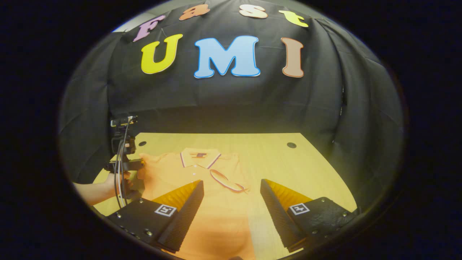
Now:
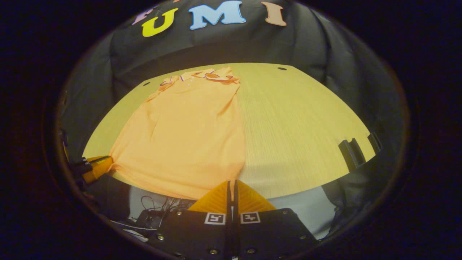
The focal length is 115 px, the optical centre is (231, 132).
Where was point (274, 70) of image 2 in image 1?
[282, 150]
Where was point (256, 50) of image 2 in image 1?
[266, 117]
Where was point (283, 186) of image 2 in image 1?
out of view
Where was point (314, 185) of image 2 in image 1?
out of view
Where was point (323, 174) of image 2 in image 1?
out of view
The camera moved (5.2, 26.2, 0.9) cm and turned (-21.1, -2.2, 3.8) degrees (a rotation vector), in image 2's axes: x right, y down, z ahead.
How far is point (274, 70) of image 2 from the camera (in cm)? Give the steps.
In image 1: (282, 150)
Lens distortion: too large to triangulate
Estimated depth ≈ 47.5 cm
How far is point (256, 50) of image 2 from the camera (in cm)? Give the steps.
In image 1: (266, 117)
Lens distortion: too large to triangulate
Estimated depth ≈ 53.4 cm
